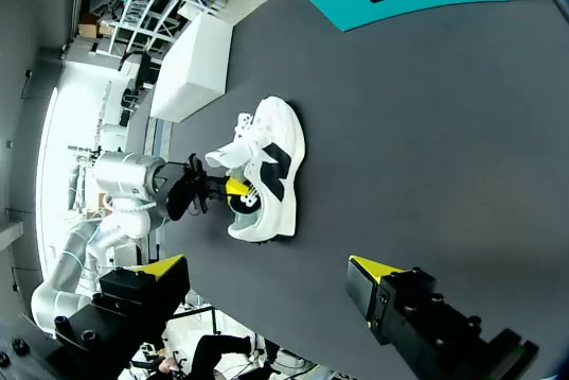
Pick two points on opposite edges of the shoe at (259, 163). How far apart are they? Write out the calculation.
Real size ≈ 24.7 cm
Endpoints: (244, 114), (282, 234)
Size in the image = √((282 − 244)² + (234 − 114)²) = 126 px
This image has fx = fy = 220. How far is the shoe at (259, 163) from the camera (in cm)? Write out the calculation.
Depth = focal length × real size ÷ size in the image = 220 × 24.7 ÷ 126 = 43.1 cm
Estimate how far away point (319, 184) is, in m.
0.396
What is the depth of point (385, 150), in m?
0.312
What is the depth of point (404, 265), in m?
0.271
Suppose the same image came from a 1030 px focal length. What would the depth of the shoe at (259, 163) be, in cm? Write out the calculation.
Depth = focal length × real size ÷ size in the image = 1030 × 24.7 ÷ 126 = 201.9 cm
